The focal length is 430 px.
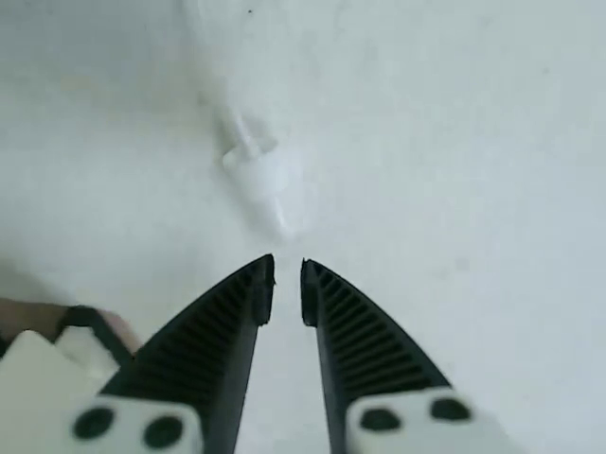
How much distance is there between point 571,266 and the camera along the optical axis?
221 millimetres

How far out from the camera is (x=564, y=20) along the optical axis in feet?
0.56

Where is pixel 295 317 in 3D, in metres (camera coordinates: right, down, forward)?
(-0.008, 0.046, 0.217)

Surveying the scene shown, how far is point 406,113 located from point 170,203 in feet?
0.35

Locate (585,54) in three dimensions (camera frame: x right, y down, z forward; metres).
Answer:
(0.114, -0.072, 0.178)

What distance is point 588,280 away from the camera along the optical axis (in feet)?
0.75

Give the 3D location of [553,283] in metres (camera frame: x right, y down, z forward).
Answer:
(0.126, 0.029, 0.223)

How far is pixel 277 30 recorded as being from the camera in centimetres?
16.3

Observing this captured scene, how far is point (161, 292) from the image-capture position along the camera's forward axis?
0.658ft

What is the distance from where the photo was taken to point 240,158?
0.586 feet

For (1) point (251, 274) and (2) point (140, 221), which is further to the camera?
(2) point (140, 221)

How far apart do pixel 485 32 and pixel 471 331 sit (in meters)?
0.15

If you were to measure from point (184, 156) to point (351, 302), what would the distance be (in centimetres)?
10.3

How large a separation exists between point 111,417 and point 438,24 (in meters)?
0.17

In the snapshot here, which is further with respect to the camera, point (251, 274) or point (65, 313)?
point (65, 313)

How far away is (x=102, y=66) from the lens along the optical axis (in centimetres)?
16.2

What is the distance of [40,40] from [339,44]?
0.11 metres

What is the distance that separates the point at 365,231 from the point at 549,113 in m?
0.09

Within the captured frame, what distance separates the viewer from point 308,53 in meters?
0.17

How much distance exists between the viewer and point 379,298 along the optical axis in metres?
0.21

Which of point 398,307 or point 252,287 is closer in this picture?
point 252,287
